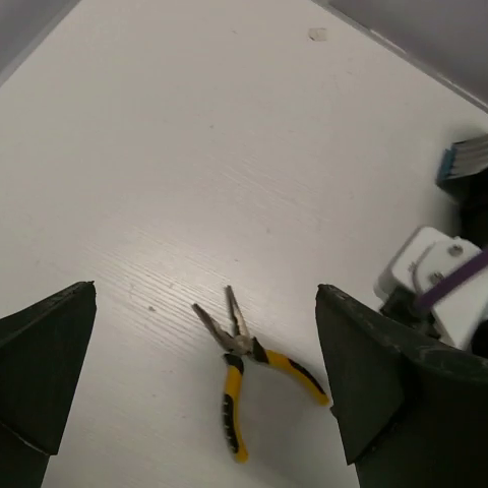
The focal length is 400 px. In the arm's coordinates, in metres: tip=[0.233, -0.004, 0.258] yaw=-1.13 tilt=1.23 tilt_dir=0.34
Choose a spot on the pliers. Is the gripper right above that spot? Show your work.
Pliers: at (234, 407)
Where the gripper would land: (137, 346)
Gap right in the picture ≈ 0.091 m
Gap up in the picture ≈ -0.053 m
Picture right, in the arm's axes = (cos(yaw), sin(yaw)) = (cos(-1.13), sin(-1.13)) = (0.427, -0.904)
Picture up, in the arm's axes = (-sin(yaw), cos(yaw)) = (0.904, 0.427)
Move = gap right × picture right + gap up × picture up = 0.091 × (0.427, -0.904) + (-0.053) × (0.904, 0.427) = (-0.009, -0.105) m
Target = tip + move = (0.233, -0.004) + (-0.009, -0.105) = (0.224, -0.109) m
Length of the move = √((-0.009)² + (-0.105)²) = 0.105 m
Lined up (within 0.02 m)? 0.105 ≥ 0.02, so no
